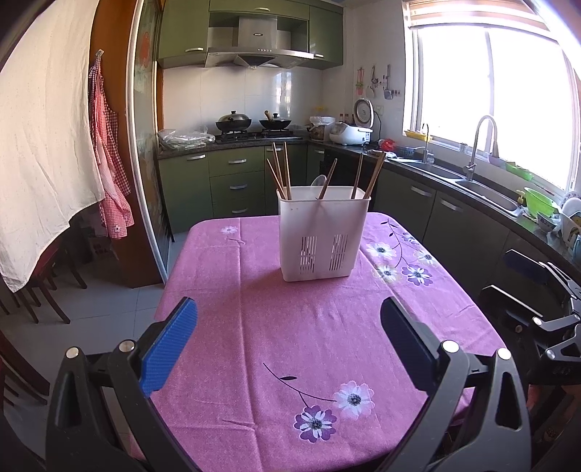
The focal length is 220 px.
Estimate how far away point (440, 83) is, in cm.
110.2
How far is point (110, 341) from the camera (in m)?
0.886
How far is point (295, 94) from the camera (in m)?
2.087
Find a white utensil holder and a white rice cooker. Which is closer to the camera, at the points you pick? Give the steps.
White utensil holder: at (321, 233), depth ≈ 34.9 cm
White rice cooker: at (348, 135), depth ≈ 152.3 cm
Comparison: 34.9 < 152.3
Answer: white utensil holder
